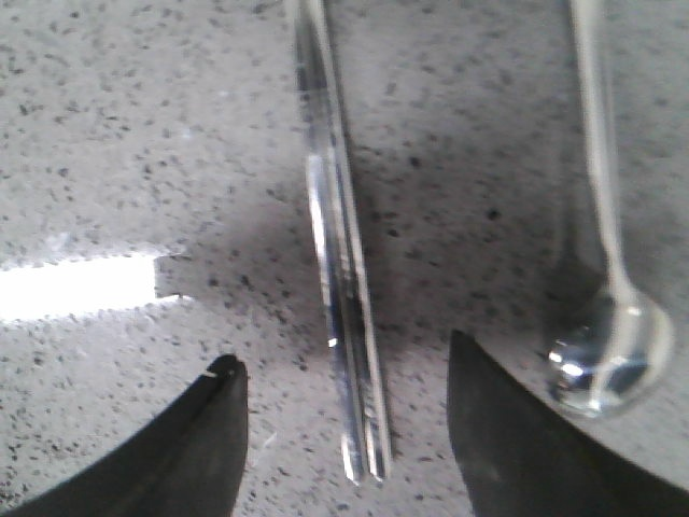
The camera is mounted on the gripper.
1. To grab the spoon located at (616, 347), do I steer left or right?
right
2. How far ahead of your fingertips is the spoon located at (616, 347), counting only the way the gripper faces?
approximately 1.8 in
